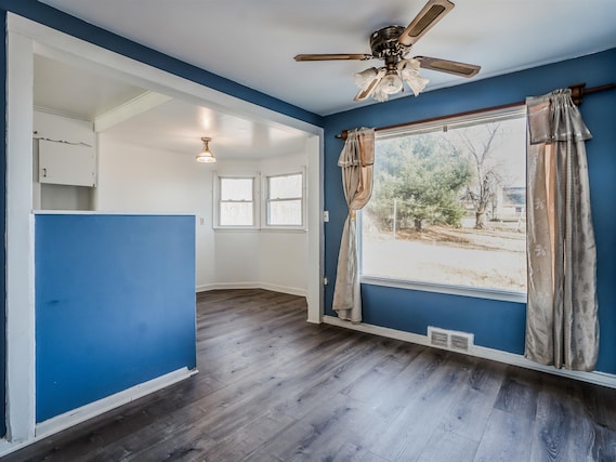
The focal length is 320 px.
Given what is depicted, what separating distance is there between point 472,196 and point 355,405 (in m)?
2.11

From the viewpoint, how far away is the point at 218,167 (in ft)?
20.3

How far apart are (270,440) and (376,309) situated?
2.04 meters

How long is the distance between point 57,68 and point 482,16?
3325 mm

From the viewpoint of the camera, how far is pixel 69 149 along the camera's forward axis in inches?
164

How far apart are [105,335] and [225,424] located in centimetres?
104

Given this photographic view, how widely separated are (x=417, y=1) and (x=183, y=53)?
1.72m

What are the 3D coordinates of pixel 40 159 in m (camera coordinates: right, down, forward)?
(-3.11, -0.83, 3.90)

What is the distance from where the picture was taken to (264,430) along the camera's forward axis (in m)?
1.96

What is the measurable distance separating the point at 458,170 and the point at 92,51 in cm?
305

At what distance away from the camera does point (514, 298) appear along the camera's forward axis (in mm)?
2738

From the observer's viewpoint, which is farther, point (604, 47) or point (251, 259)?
point (251, 259)

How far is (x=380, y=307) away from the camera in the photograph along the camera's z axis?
358 cm

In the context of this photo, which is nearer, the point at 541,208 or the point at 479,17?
the point at 479,17

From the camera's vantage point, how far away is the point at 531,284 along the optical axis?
254cm

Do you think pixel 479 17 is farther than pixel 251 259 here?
No

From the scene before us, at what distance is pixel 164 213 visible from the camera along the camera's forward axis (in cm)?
263

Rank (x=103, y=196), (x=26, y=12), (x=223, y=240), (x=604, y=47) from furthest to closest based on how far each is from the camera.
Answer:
(x=223, y=240), (x=103, y=196), (x=604, y=47), (x=26, y=12)

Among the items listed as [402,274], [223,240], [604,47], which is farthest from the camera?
[223,240]

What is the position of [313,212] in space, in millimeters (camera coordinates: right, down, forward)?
(76, -231, 4059)

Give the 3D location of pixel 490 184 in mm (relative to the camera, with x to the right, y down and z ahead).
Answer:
(1678, -426, 2878)

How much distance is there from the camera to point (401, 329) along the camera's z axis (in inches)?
135

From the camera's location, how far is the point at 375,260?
369 cm
